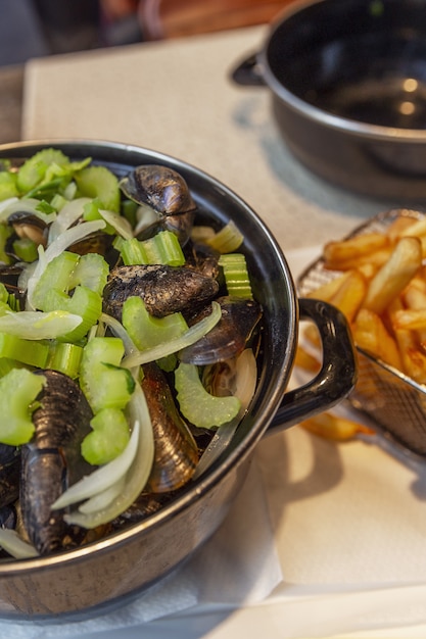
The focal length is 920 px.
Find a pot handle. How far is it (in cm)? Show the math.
Position in the image: (329, 372)
Edges: (285, 429), (340, 312)
Span in pixels = sqrt((340 - 285)**2 + (429 - 312)**2) = 129 px
Real span ~ 5.0 cm
Distance = focal length * real span / span in pixels = 920 * 5.0 / 129 = 35.7 cm
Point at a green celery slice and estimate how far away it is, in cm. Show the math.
Position in the image: (105, 375)
Edges: (99, 337), (110, 407)
Span in pixels = sqrt((110 - 99)**2 + (407 - 337)**2) = 71 px
Real span ~ 2.5 cm
Distance = focal length * real span / span in pixels = 920 * 2.5 / 71 = 32.4 cm
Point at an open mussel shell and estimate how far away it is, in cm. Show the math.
Position in the image: (225, 333)
Edges: (185, 362), (257, 302)
Span in pixels = sqrt((257 - 185)**2 + (362 - 302)**2) = 94 px
Real span ~ 3.5 cm
Distance = focal length * real span / span in pixels = 920 * 3.5 / 94 = 34.3 cm
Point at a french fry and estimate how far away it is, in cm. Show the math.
Position in the image: (393, 275)
Edges: (369, 309), (418, 239)
Span in pixels = sqrt((418 - 369)**2 + (309 - 239)**2) = 85 px
Real span ~ 3.8 cm
Distance = focal length * real span / span in pixels = 920 * 3.8 / 85 = 41.1 cm
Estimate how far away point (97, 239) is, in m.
0.381
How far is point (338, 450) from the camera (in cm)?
43.4
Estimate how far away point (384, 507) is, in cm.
40.8
